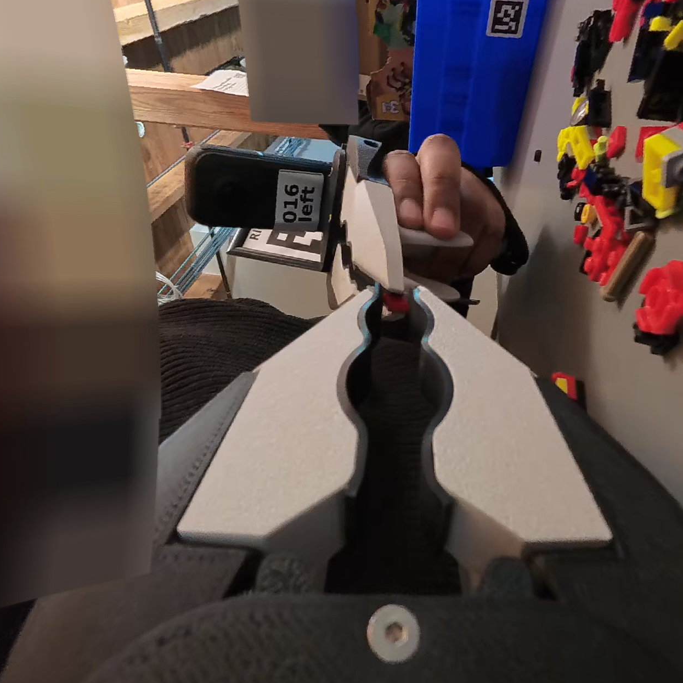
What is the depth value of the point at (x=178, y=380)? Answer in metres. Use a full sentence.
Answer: The point at (x=178, y=380) lies at roughly 0.309 metres from the camera.
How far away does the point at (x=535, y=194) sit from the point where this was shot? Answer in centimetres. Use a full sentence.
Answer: The depth of the point at (x=535, y=194) is 28.1 centimetres.
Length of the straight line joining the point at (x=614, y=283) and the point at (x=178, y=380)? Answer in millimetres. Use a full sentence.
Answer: Going straight from the point at (x=614, y=283) to the point at (x=178, y=380) covers 267 millimetres.
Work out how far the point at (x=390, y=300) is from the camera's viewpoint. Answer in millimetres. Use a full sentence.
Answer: The depth of the point at (x=390, y=300) is 157 millimetres.
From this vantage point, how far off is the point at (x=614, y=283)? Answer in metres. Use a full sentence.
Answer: The distance between the lens and the point at (x=614, y=283) is 0.126 metres.
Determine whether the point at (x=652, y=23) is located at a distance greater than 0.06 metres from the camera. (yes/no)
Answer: Yes
